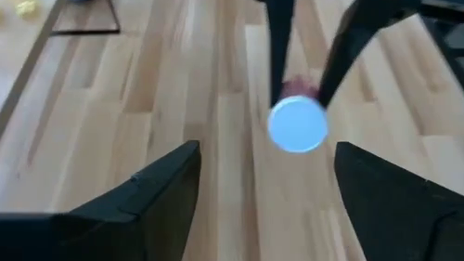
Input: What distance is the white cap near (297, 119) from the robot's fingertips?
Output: 51 mm
